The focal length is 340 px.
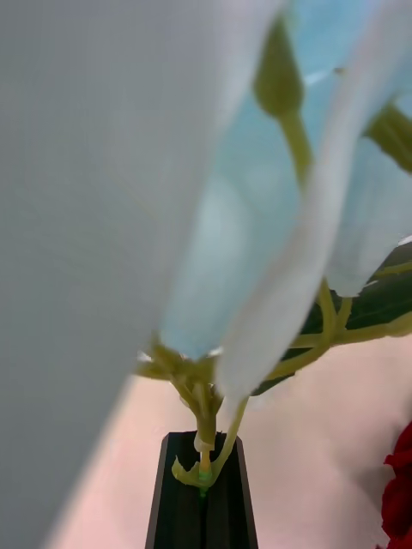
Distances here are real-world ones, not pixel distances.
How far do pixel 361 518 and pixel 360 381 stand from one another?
0.206 feet

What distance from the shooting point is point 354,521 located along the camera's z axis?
157 millimetres

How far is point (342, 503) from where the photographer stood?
158 millimetres

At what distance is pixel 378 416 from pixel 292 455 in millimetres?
47

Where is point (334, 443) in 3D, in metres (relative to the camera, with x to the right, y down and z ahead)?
(0.064, 0.083, 0.164)

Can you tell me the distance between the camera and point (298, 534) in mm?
156

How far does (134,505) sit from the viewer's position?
161 mm

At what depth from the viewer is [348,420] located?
0.166 metres

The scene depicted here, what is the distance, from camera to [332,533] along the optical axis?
0.511 feet

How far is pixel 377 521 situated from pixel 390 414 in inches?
1.91

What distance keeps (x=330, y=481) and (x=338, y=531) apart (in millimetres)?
21

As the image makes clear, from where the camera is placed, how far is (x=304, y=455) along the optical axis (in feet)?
0.535

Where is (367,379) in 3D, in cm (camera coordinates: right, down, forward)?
(8.3, 5.3, 16.9)

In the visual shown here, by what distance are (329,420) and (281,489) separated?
0.040 m

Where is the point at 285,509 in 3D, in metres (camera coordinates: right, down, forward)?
(0.039, 0.112, 0.158)

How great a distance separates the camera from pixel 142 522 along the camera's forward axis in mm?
159

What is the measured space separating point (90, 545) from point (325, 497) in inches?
4.50

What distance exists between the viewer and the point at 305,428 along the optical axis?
165mm
